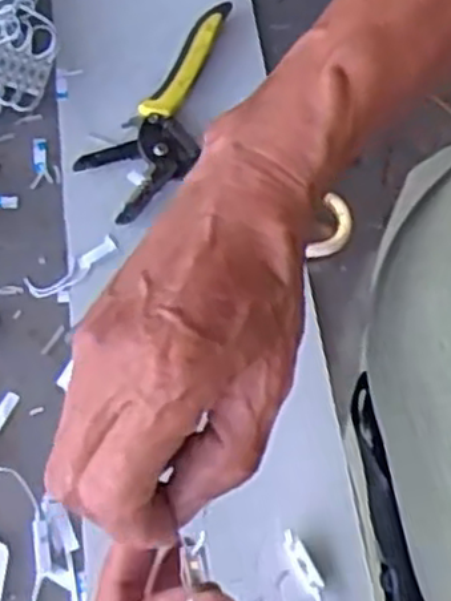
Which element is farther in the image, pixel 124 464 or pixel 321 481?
pixel 321 481

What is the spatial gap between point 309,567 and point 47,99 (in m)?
0.32

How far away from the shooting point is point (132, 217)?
1.738ft

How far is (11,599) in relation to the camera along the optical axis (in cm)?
45.6

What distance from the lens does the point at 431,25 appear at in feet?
1.11

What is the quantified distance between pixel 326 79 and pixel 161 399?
134 millimetres

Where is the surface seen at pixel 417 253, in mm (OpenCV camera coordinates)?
(68, -17, 324)

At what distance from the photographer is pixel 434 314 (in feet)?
1.00

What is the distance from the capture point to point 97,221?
532mm

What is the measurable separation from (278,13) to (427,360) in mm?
373

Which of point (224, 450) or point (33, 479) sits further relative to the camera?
point (33, 479)

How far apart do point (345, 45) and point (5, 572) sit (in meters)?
0.31

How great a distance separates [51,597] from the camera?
45.7 cm

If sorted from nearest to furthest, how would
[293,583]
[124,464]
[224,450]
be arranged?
[124,464]
[224,450]
[293,583]

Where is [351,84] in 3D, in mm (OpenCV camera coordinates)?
(47, -80, 326)

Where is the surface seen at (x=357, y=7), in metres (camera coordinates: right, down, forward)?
(0.051, -0.113, 0.339)

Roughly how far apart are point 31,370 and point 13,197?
11.1cm

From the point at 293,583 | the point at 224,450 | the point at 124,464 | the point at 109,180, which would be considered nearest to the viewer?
the point at 124,464

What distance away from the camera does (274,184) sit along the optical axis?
1.035 ft

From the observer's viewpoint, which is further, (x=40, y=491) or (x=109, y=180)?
(x=109, y=180)

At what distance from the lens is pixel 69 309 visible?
0.51 meters

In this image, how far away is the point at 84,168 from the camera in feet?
1.78

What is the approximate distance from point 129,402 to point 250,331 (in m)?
0.05
